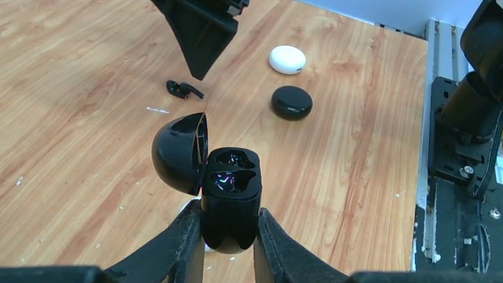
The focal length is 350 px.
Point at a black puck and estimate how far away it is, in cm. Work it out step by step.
Pixel: (291, 101)
Edge pixels: (271, 102), (312, 102)
Apparent size = 312 − 271 = 41 px
Real size ≈ 4.7 cm
Depth = focal length × real size ÷ apparent size = 350 × 4.7 ÷ 41 = 40.1 cm
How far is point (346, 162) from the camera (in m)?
0.374
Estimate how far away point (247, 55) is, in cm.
48.3
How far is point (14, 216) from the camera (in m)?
0.288
